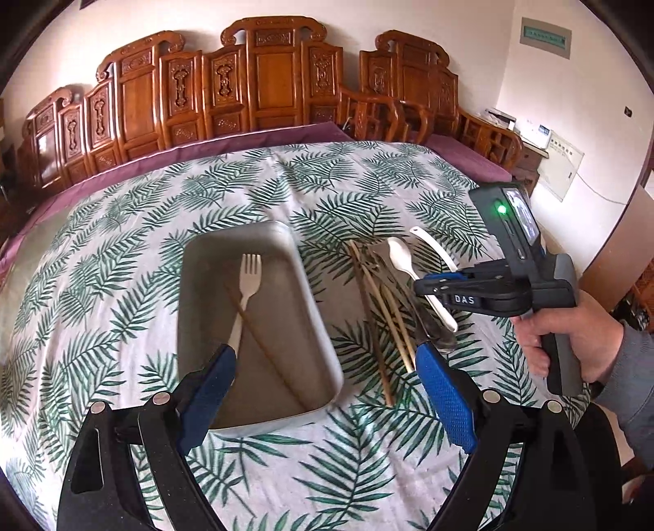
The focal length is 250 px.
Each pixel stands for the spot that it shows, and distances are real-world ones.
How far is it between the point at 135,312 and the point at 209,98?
1.149m

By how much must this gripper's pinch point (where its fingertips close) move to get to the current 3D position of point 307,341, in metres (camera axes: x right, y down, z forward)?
(-0.019, 0.028, 0.112)

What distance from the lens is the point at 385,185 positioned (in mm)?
473

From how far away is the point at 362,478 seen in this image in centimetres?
15.9

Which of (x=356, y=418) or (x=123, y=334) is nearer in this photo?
(x=356, y=418)

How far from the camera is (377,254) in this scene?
12.79 inches

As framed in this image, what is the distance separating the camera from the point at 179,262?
0.301 metres

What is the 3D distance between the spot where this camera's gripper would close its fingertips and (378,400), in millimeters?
118

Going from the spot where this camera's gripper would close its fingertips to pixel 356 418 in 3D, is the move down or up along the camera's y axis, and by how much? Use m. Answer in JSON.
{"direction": "down", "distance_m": 0.088}

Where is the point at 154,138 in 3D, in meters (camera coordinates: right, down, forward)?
(-0.854, -0.694, 0.883)

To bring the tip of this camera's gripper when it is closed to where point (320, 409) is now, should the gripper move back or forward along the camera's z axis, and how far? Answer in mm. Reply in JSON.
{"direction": "forward", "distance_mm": 27}

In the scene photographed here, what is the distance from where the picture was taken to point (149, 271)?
28.8 cm

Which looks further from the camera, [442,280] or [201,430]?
[442,280]

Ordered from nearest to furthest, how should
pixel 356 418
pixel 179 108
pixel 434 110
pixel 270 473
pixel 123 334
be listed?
pixel 270 473
pixel 356 418
pixel 123 334
pixel 179 108
pixel 434 110

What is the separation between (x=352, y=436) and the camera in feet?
0.603

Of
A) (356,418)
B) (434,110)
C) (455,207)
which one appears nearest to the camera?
(356,418)

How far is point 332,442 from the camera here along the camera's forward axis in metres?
0.179

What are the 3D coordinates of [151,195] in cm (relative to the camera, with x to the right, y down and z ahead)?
(-37.5, -17.9, 42.3)

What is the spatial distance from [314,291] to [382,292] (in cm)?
8.1

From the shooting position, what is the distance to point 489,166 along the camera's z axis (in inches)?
38.63

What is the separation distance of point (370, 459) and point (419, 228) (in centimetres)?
31.6

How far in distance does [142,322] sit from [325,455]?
9.71 inches

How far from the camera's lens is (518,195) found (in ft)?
0.553

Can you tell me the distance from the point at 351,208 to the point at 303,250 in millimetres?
130

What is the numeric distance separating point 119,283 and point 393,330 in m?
0.367

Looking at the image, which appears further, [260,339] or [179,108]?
[179,108]

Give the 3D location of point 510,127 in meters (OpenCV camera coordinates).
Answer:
(1.315, -1.079, 1.186)
